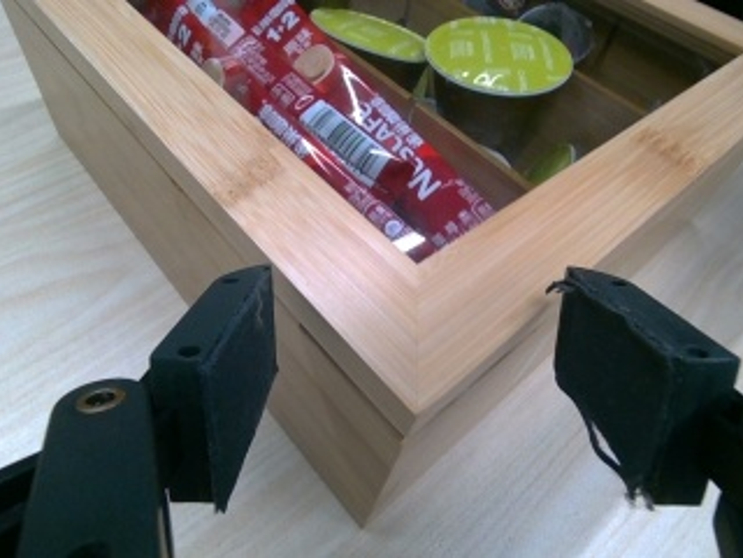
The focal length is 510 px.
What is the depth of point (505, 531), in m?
0.157
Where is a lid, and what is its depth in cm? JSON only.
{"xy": [493, 54], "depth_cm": 17.8}
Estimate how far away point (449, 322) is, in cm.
9.8
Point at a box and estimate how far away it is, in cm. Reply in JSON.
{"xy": [412, 340], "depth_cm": 9.5}
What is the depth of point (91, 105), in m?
0.162
